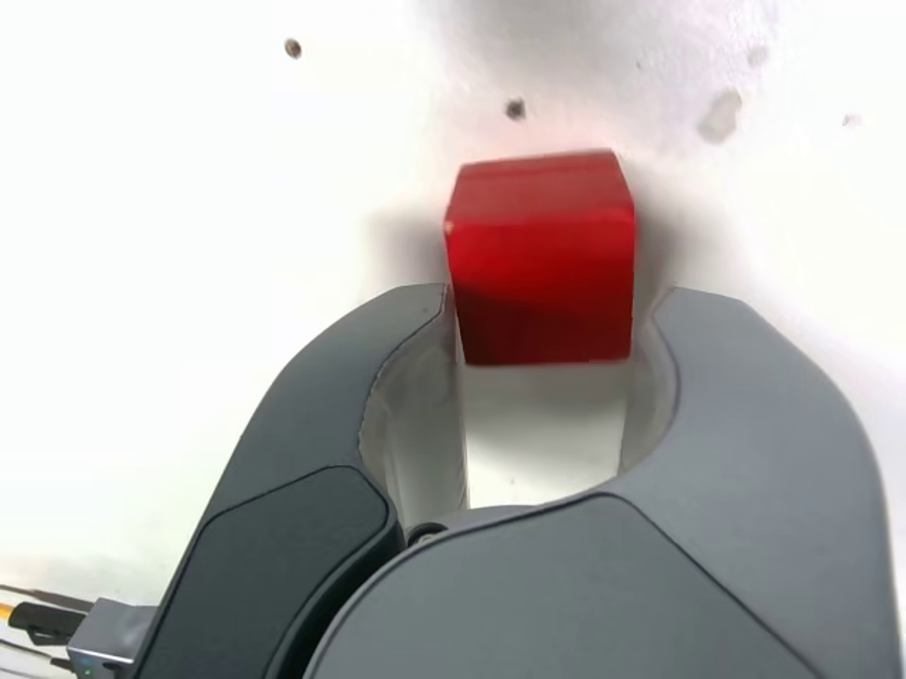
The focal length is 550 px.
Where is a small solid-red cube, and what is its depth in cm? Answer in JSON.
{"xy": [545, 269], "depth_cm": 11.8}
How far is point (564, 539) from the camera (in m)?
0.06
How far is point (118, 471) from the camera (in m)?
0.25
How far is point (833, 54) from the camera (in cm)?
12.5
